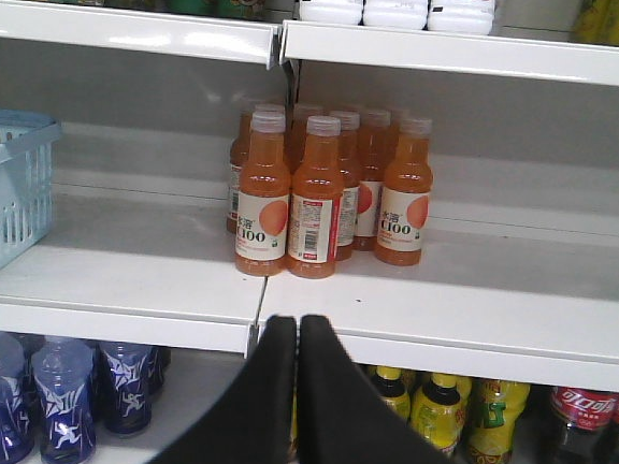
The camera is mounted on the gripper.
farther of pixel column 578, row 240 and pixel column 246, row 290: pixel column 578, row 240
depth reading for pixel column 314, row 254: 657 mm
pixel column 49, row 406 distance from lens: 686 mm
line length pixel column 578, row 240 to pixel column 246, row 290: 567 mm
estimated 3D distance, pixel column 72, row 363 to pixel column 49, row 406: 67 mm
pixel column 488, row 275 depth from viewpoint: 728 mm
